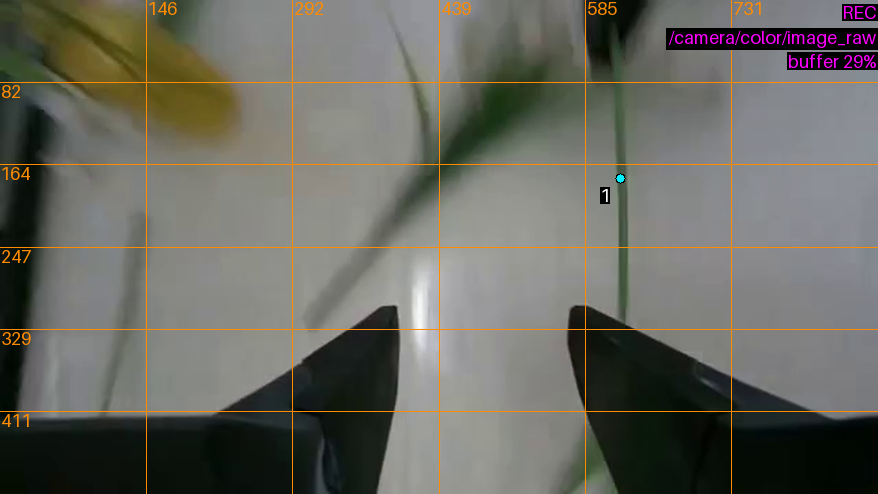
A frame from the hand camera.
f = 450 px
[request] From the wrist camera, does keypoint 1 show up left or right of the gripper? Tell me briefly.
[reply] Right!
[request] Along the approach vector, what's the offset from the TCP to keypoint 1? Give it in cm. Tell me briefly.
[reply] Approx. 22.0 cm.
